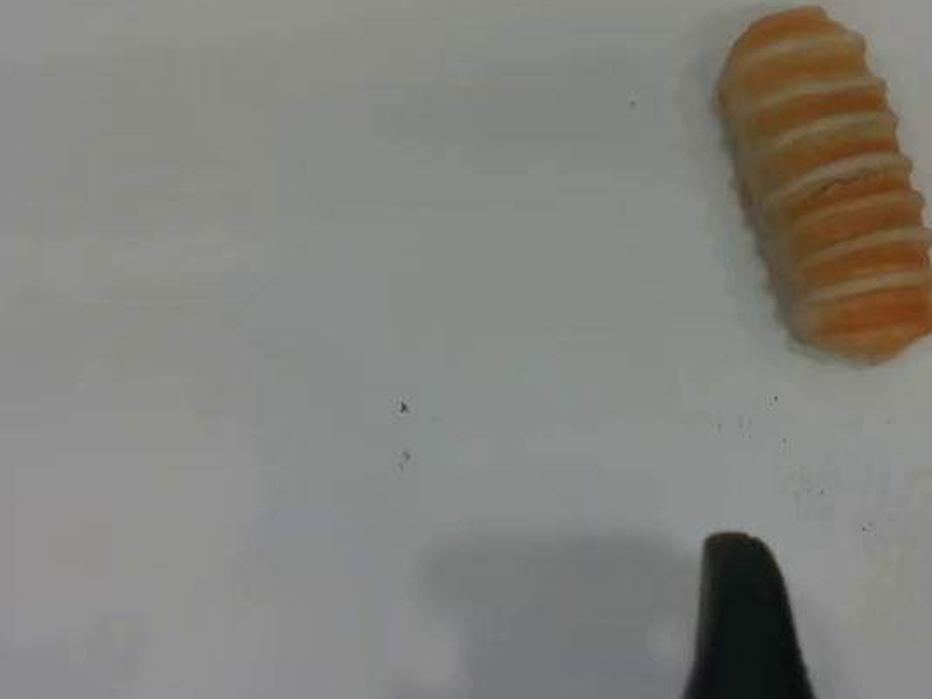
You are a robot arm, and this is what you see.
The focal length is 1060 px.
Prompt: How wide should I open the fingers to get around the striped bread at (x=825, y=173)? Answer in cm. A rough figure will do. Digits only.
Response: 6

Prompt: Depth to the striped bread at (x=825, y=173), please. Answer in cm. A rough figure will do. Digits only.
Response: 41

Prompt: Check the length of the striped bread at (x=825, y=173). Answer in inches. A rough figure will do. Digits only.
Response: 6

